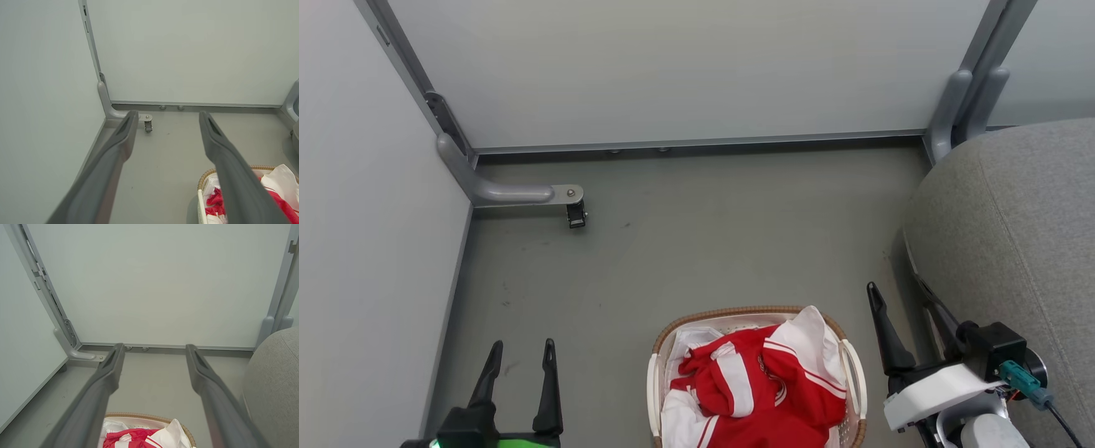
> depth of the basket seen at 204,177
I need it in centimetres. Digits only.
38.1
> Is the surface at 83,74 nearer the camera than the surface at 266,123 is? Return a boolean.
True
> Does the camera see the surface at 83,73 at a greater distance than the surface at 30,30? Return a boolean.
True
> I want to know how far the surface at 211,32 is from the camera. I need it in centimetres. Digits only.
53.7
